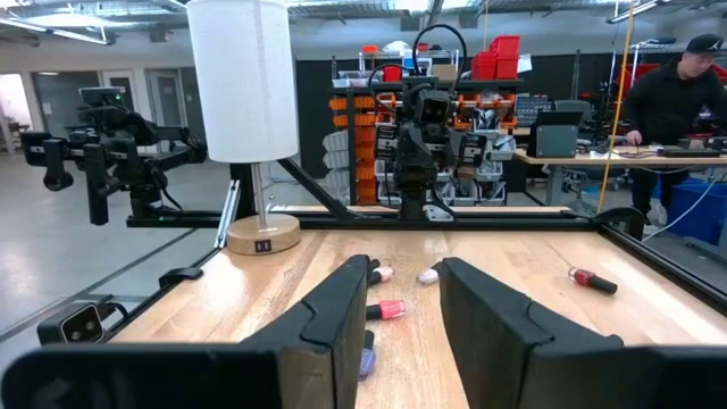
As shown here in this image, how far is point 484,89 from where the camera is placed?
2.248 metres

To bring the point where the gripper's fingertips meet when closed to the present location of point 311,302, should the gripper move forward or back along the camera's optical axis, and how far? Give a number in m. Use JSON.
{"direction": "back", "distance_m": 0.036}

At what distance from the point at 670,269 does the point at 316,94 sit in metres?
3.753

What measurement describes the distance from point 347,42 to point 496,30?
1923 mm

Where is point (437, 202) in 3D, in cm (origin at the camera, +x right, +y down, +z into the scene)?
(15.7, -0.9, 79.5)

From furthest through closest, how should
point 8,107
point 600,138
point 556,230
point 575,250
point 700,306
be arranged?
point 8,107, point 600,138, point 556,230, point 575,250, point 700,306

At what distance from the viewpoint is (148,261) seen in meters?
2.732

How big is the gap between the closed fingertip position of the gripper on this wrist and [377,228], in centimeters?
66.5

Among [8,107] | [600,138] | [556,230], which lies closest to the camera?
[556,230]

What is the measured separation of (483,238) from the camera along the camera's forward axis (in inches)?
28.25

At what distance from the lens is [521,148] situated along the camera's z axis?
239.4 cm

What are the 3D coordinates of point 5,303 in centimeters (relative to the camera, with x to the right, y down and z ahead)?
(-216.7, 58.3, 218.8)

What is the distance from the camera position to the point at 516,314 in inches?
2.68

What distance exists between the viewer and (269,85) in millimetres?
581

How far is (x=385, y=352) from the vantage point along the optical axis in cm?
38.9

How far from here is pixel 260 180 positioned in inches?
27.39

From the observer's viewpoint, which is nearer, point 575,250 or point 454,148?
point 454,148

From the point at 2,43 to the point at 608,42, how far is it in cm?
738.3

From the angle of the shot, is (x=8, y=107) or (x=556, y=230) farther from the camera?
(x=8, y=107)

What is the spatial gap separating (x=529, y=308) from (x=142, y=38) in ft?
18.691

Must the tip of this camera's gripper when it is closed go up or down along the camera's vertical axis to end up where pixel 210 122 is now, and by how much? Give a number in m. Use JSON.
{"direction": "up", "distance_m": 0.157}

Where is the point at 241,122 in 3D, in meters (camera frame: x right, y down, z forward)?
(-0.197, -0.135, 0.583)

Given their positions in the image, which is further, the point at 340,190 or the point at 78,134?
the point at 340,190

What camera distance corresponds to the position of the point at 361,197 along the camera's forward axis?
9.309 feet

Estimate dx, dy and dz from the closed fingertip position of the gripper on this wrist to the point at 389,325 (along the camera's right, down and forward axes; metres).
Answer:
(0.018, 0.123, 0.329)

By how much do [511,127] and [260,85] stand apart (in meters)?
2.078
